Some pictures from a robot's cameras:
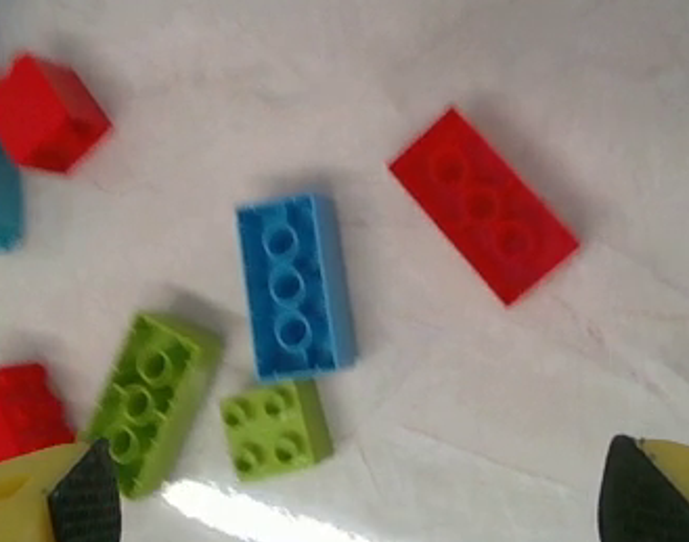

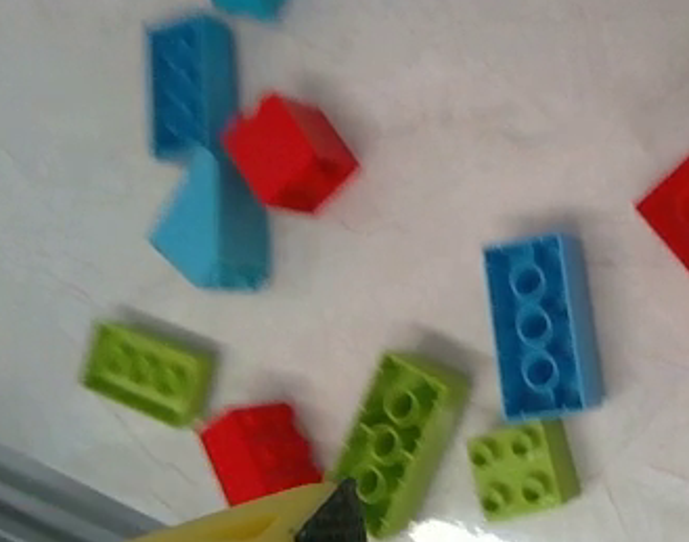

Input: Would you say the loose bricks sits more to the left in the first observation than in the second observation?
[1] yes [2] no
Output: 1
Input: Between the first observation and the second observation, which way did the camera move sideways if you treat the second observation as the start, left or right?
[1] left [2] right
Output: 2
